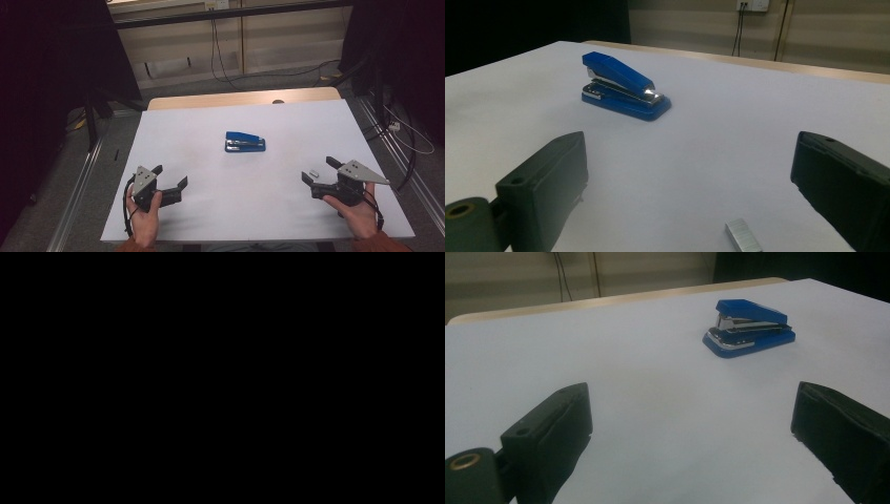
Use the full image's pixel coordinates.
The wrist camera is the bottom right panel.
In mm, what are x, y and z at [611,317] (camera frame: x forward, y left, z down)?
(365, 89, -96)

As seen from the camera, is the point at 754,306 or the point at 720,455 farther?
the point at 754,306

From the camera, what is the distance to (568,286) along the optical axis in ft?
4.394

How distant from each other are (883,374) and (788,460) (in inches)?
8.17

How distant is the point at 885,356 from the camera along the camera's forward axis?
1.016ft

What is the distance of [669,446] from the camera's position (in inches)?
7.25

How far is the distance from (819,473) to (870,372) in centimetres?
19.1

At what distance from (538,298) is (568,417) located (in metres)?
1.455

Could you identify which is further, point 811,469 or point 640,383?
point 640,383

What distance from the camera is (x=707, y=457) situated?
17.8cm

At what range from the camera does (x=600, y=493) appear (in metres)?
0.153

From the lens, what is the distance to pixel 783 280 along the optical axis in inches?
25.38

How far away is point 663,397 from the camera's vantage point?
0.750 ft

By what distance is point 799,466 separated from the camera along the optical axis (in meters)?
0.175

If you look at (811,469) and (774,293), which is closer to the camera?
(811,469)

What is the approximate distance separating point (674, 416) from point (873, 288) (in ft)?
2.817

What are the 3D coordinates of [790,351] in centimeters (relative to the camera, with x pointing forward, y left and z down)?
(31.0, -17.0, -3.6)

